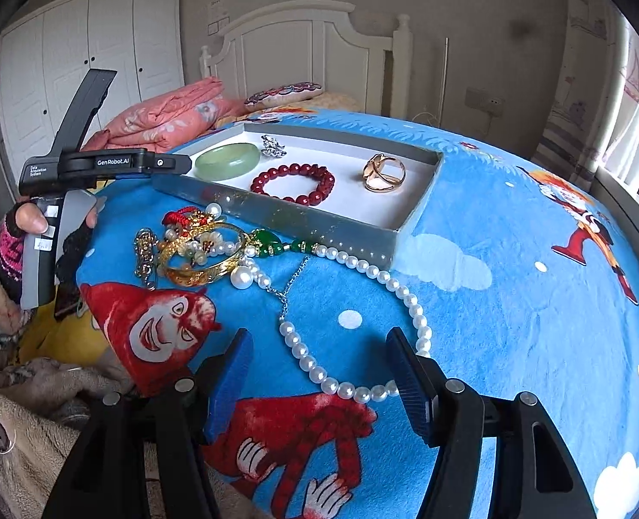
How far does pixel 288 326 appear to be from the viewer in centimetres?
12.9

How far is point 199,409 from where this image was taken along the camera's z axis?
6.5 centimetres

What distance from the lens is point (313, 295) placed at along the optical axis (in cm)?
15.0

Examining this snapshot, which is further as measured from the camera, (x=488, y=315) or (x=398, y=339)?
(x=488, y=315)

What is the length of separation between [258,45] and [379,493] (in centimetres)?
184.1

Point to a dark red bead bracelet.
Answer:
(293, 185)

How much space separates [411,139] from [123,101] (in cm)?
230.1

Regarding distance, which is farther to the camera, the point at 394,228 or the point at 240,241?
the point at 394,228

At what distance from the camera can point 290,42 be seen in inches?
43.19

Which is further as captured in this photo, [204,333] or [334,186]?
[334,186]

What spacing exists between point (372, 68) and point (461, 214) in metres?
1.169

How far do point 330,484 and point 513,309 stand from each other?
0.477ft

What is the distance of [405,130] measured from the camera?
435mm

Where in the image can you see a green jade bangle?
[227, 154]

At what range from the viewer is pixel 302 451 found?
88 millimetres

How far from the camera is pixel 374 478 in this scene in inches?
3.04

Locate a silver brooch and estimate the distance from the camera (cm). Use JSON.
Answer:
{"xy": [272, 146], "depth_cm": 30.1}

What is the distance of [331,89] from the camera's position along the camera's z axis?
1.175 metres

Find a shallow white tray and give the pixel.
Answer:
(424, 186)

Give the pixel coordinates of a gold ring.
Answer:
[383,172]

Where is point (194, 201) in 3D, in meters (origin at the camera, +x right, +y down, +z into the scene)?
(-0.119, -0.056, 0.229)

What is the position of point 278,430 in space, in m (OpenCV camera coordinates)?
(-0.017, 0.072, 0.095)
